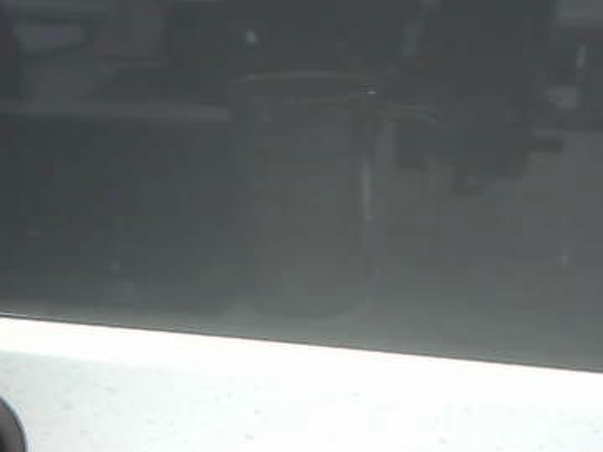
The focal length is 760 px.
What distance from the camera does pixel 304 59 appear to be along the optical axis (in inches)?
8.65

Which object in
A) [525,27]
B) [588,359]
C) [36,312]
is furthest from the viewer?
[36,312]

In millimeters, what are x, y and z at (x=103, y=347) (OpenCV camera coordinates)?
(-62, 38, 242)

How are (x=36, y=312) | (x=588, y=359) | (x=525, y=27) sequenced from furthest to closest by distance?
(x=36, y=312), (x=588, y=359), (x=525, y=27)

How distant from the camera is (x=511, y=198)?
0.218 m

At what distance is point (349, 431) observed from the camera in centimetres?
22.5

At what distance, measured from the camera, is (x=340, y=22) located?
21.4 centimetres

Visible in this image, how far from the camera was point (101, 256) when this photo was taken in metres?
0.254

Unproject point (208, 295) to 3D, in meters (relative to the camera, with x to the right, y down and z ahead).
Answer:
(-0.030, 0.023, 0.250)

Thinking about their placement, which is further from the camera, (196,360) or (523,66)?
(196,360)

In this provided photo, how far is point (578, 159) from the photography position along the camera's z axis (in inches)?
8.29

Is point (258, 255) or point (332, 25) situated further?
point (258, 255)

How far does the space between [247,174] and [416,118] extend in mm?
54

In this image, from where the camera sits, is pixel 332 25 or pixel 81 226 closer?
pixel 332 25

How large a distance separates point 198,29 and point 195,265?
0.239ft

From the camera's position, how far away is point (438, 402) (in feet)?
0.710

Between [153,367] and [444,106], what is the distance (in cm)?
11.7

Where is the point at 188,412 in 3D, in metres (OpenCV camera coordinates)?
(-0.035, 0.058, 0.237)

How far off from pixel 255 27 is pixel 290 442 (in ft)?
0.404

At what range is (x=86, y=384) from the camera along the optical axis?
24.2cm

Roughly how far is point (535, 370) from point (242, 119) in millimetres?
114

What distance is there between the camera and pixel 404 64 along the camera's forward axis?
214 mm

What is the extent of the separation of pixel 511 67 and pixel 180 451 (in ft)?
0.502
